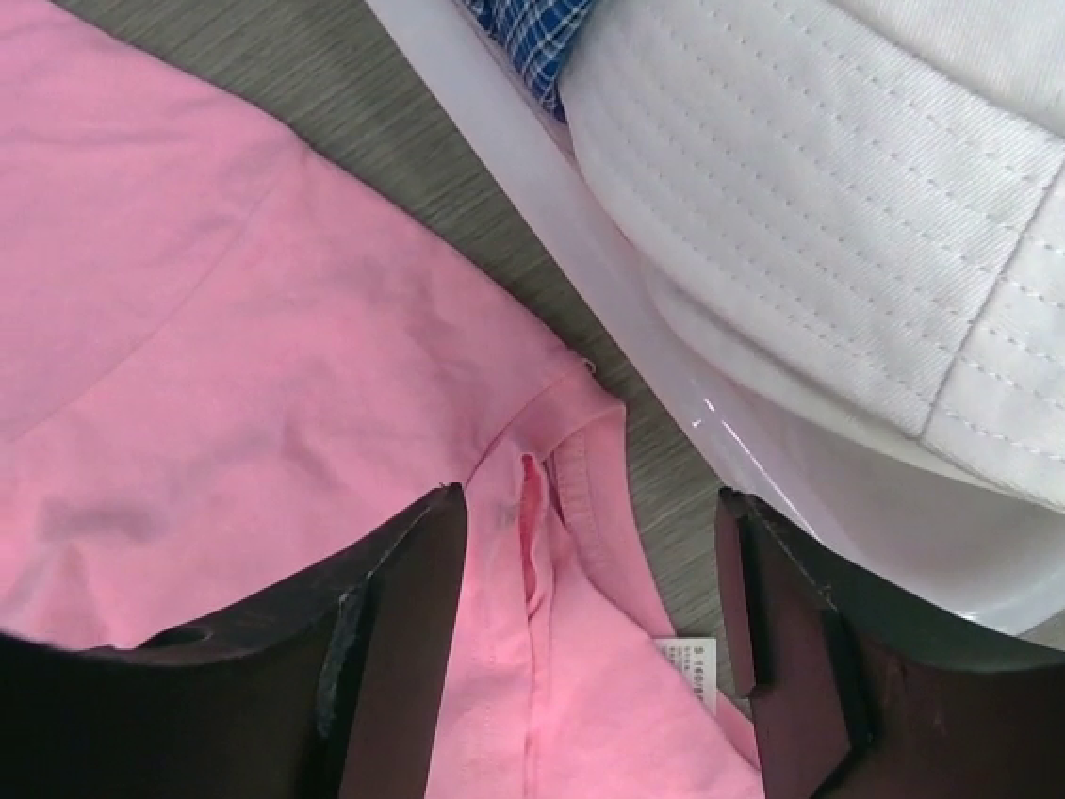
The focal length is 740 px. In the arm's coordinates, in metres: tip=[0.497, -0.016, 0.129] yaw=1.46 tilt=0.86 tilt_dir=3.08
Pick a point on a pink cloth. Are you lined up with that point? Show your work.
Pink cloth: pixel (249, 360)
Going straight down, the gripper lands at: (614, 469)
Gap right in the image ≈ -0.127 m
Gap up in the image ≈ 0.037 m
Image right, in the arm's axes = (cos(yaw), sin(yaw)) = (cos(1.46), sin(1.46)) = (0.111, 0.994)
Image up, in the arm's axes = (-sin(yaw), cos(yaw)) = (-0.994, 0.111)
Move = gap right * image right + gap up * image up = -0.127 * (0.111, 0.994) + 0.037 * (-0.994, 0.111) = (-0.051, -0.122) m
Goal = tip + move = (0.497, -0.016) + (-0.051, -0.122) = (0.446, -0.138) m
Length of the move = sqrt((-0.051)^2 + (-0.122)^2) = 0.132 m
Lined up (within 0.02 m)? 0.132 >= 0.02, so no
